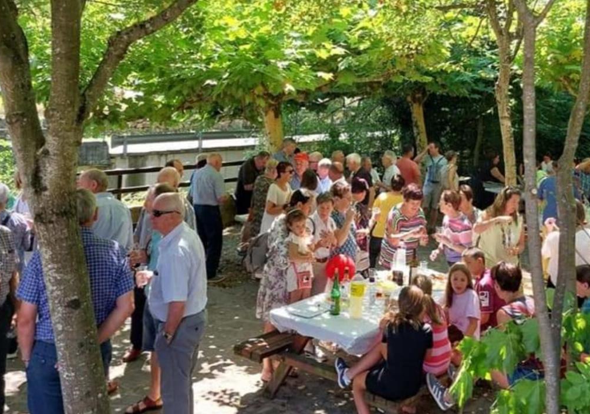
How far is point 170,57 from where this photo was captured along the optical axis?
8992mm

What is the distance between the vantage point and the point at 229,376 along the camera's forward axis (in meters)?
5.76

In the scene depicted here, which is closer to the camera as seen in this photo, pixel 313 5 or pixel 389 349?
pixel 389 349

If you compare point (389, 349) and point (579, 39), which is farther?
point (579, 39)

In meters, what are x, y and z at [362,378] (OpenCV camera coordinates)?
(0.49, 1.23, 4.64)

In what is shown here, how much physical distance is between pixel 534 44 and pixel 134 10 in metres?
4.74

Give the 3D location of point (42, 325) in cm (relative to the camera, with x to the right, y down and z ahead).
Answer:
(-134, 63, 341)

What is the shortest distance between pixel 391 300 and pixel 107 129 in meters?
5.83

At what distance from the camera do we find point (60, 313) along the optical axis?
2.94 metres

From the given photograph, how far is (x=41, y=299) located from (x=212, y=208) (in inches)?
223

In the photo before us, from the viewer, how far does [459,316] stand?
5296mm

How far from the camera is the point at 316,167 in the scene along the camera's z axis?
9.80m

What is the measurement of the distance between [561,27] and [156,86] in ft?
20.5

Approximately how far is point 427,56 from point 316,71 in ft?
5.93

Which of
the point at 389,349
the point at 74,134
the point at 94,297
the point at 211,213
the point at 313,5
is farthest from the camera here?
the point at 211,213

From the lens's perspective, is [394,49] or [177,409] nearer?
[177,409]

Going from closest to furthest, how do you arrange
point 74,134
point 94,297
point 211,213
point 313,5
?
point 74,134, point 94,297, point 313,5, point 211,213

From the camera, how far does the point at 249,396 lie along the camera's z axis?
17.6 feet

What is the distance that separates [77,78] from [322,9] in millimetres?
4700

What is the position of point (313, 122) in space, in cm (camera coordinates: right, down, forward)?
(50, -232, 1791)

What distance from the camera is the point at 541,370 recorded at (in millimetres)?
3639

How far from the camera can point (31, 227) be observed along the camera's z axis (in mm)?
5584

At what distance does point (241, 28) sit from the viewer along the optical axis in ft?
30.5
